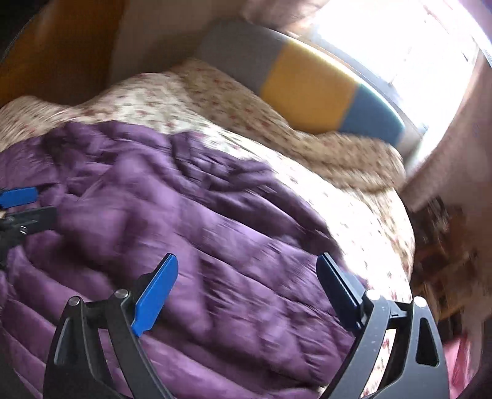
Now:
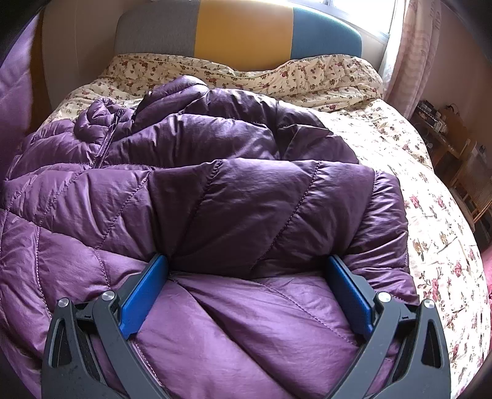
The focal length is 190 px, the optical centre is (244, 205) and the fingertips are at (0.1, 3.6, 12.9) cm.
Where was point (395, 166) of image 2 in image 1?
[371, 262]
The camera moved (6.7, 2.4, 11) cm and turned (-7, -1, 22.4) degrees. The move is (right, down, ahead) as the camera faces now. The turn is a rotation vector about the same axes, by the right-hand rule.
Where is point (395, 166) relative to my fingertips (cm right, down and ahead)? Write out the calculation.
Same point in image 1: (371, 262)
Lens distortion: too large to triangulate
Depth: about 20.3 cm
Right of the camera: about 21.5 cm
Down from the camera: about -5.5 cm
From the fingertips = (right, down, depth) - fingertips = (21.5, -5.5, 20.3) - (0.1, 3.6, 12.9) = (21.4, -9.1, 7.4) cm
Between the fingers? no
